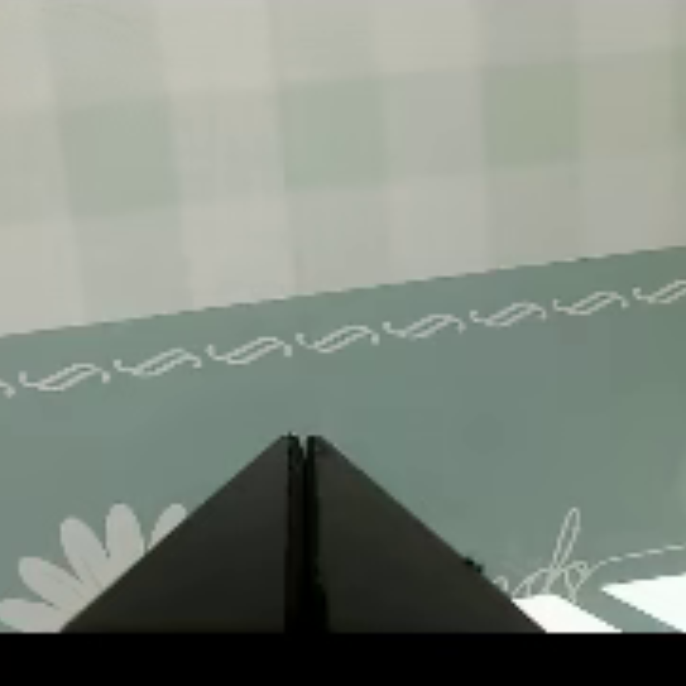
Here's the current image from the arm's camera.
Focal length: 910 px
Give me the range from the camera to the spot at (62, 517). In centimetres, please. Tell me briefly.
The spot at (62, 517) is at a depth of 34.5 centimetres.
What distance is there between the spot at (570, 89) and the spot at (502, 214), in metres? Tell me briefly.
The straight-line distance between the spot at (570, 89) and the spot at (502, 214) is 0.054 metres.
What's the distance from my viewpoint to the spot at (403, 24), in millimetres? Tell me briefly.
Measured from the camera, the spot at (403, 24) is 332 millimetres away.
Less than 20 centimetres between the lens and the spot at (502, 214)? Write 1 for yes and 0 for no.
0
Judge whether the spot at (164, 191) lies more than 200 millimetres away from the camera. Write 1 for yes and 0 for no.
1
